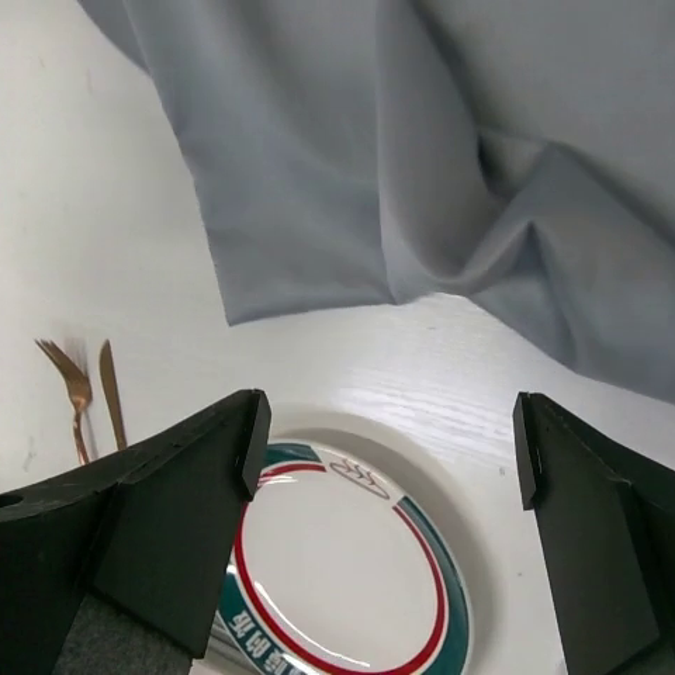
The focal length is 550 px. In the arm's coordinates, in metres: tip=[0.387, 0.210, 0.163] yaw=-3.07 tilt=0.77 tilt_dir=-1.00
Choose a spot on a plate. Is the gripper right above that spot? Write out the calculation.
Plate: at (343, 584)
Spot straight below the gripper: (518, 320)
Gap right in the picture ≈ -0.107 m
Gap up in the picture ≈ -0.185 m
Picture right, in the arm's axes = (cos(yaw), sin(yaw)) = (cos(-3.07), sin(-3.07)) = (-0.997, -0.072)
Picture up, in the arm's axes = (-sin(yaw), cos(yaw)) = (0.072, -0.997)
Move = gap right * picture right + gap up * picture up = -0.107 * (-0.997, -0.072) + (-0.185) * (0.072, -0.997) = (0.093, 0.192) m
Goal = tip + move = (0.387, 0.210) + (0.093, 0.192) = (0.480, 0.402) m
Length of the move = sqrt(0.093^2 + 0.192^2) = 0.213 m
Lined up (within 0.02 m)? 0.213 >= 0.02, so no
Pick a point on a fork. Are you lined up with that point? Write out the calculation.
Fork: at (75, 378)
Spot straight below the gripper: (518, 320)
Gap right in the picture ≈ -0.346 m
Gap up in the picture ≈ -0.075 m
Picture right, in the arm's axes = (cos(yaw), sin(yaw)) = (cos(-3.07), sin(-3.07)) = (-0.997, -0.072)
Picture up, in the arm's axes = (-sin(yaw), cos(yaw)) = (0.072, -0.997)
Move = gap right * picture right + gap up * picture up = -0.346 * (-0.997, -0.072) + (-0.075) * (0.072, -0.997) = (0.340, 0.100) m
Goal = tip + move = (0.387, 0.210) + (0.340, 0.100) = (0.727, 0.310) m
Length of the move = sqrt(0.340^2 + 0.100^2) = 0.354 m
Lined up (within 0.02 m)? 0.354 >= 0.02, so no
